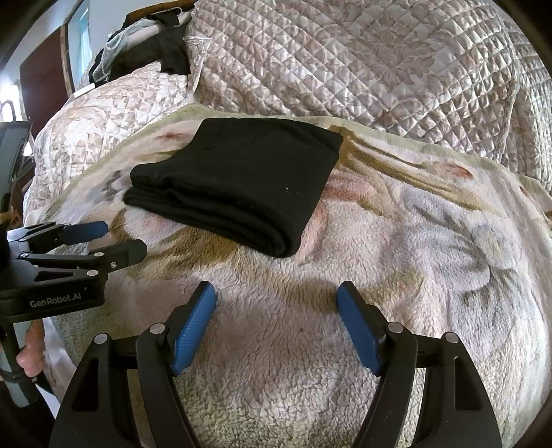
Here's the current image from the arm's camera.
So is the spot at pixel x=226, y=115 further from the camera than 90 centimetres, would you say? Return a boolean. False
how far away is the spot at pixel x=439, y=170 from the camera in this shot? 22.4 centimetres.
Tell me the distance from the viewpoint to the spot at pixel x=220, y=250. 14.0 centimetres.
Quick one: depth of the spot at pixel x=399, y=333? 6.4 centimetres.
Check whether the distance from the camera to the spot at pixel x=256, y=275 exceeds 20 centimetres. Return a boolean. False
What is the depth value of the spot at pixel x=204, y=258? 13.5 centimetres.
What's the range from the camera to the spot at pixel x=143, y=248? 13.9 centimetres.
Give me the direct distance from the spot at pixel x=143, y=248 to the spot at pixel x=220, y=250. 6.4 centimetres.
